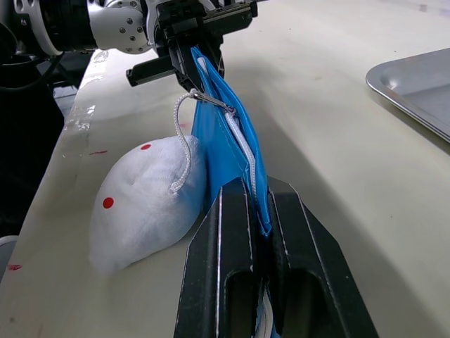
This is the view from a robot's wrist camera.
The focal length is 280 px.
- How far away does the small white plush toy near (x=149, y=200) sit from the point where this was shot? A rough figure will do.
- ~6 in
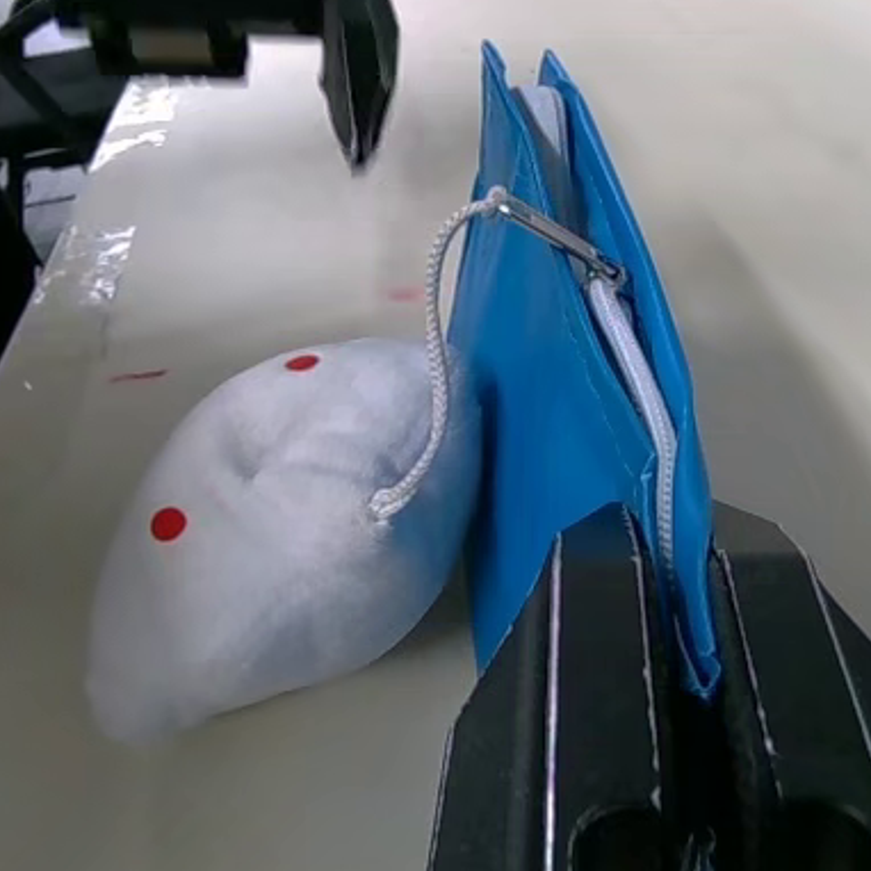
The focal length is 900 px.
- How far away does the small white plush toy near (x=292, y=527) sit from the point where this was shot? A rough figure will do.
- ~6 in
